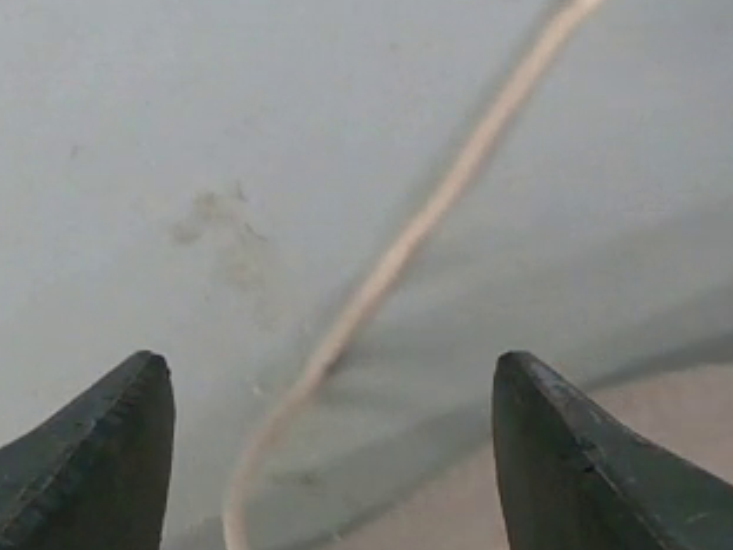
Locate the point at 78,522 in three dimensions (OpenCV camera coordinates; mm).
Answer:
(-26, 23, 92)

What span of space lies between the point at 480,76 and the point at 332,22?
1.37 inches

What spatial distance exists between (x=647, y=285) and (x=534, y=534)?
0.444ft

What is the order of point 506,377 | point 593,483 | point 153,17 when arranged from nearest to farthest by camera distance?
1. point 593,483
2. point 506,377
3. point 153,17

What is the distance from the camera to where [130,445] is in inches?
4.50

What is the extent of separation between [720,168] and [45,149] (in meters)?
0.154

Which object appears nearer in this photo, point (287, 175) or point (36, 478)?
point (36, 478)

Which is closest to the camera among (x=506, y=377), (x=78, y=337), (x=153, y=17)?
(x=506, y=377)

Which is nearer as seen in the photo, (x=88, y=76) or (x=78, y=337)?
(x=88, y=76)

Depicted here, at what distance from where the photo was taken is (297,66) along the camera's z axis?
0.737 feet

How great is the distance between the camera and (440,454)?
0.254 meters

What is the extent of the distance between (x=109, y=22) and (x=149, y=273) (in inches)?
2.34

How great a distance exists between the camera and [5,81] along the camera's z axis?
228 mm

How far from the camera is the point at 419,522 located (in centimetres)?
25.7

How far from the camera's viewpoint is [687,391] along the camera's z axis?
0.239 meters

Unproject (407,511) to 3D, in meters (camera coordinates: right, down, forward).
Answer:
(0.010, 0.060, 0.259)

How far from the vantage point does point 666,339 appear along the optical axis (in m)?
0.242

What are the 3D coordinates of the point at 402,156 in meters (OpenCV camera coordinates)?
(0.008, -0.027, 0.230)

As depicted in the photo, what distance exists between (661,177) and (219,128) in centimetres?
10.1

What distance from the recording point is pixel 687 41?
8.66 inches

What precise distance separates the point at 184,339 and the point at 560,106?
105 mm

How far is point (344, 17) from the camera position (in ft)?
0.724

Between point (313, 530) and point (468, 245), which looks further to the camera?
point (313, 530)
